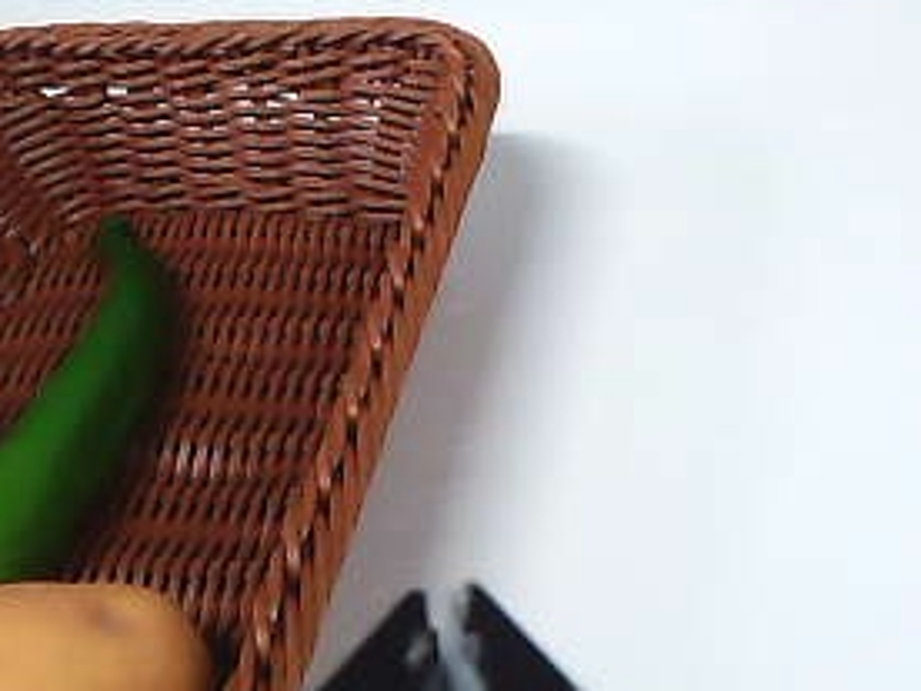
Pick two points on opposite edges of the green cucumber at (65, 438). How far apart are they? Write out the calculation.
Physical size ≈ 3.1 cm
Edges: (21, 412), (124, 473)
Apparent size = √((124 − 21)² + (473 − 412)²) = 120 px
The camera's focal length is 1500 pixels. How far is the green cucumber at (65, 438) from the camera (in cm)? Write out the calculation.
Depth = focal length × physical size / apparent size = 1500 × 3.1 / 120 = 38.8 cm
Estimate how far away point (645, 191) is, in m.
0.474
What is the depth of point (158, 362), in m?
0.413
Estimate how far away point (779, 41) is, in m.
0.516
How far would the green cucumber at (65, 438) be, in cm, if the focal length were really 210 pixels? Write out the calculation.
Depth = focal length × physical size / apparent size = 210 × 3.1 / 120 = 5.4 cm
